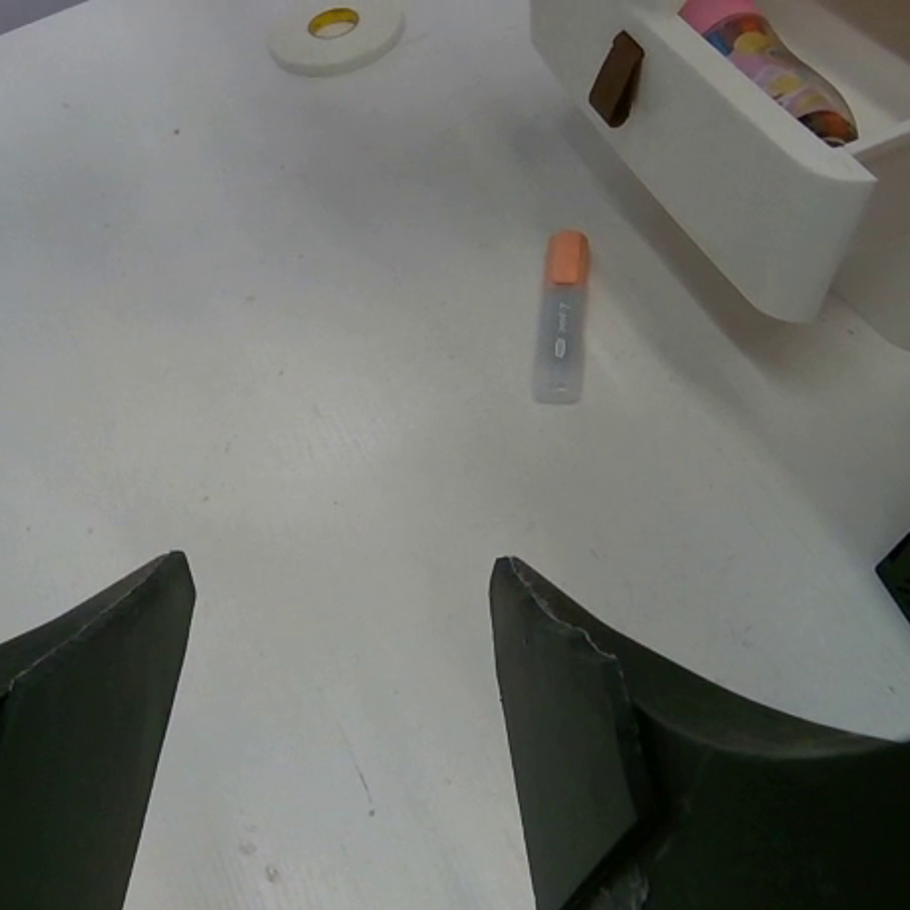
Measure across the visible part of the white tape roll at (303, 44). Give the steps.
Real size ≈ 10.9 cm
Opposite edges: (269, 37), (399, 37)
Size in pixels = 399 − 269 = 130 px
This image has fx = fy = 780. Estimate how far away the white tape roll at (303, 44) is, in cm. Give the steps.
Depth = focal length × real size ÷ size in pixels = 780 × 10.9 ÷ 130 = 65.4 cm
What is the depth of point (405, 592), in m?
0.376
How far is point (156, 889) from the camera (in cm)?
32.5
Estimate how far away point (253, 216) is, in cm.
53.2
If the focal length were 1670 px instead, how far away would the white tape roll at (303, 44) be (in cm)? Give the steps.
Depth = focal length × real size ÷ size in pixels = 1670 × 10.9 ÷ 130 = 140.0 cm
